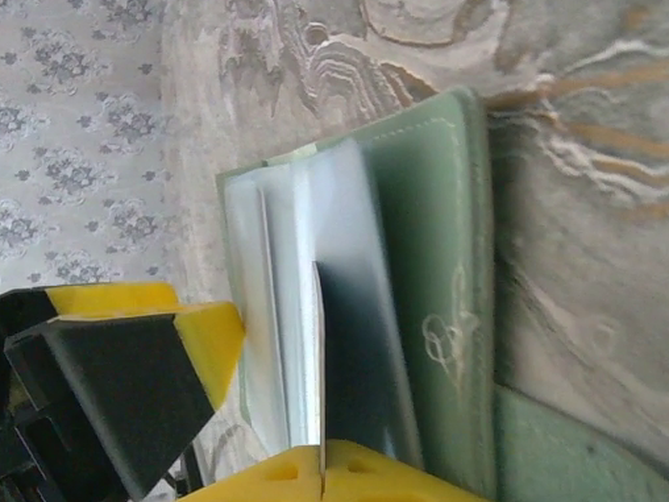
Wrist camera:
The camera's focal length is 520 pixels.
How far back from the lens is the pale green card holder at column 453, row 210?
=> approximately 79 millimetres
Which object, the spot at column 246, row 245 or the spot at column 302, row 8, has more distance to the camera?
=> the spot at column 246, row 245
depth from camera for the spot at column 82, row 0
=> approximately 515 millimetres
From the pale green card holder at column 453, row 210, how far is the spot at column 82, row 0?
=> approximately 569 millimetres
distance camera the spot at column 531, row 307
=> approximately 69 millimetres
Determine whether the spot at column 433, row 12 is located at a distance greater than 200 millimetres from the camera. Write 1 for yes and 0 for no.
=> 0
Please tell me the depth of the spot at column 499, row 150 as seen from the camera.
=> approximately 74 millimetres
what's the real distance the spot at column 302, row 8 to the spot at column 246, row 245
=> approximately 75 millimetres
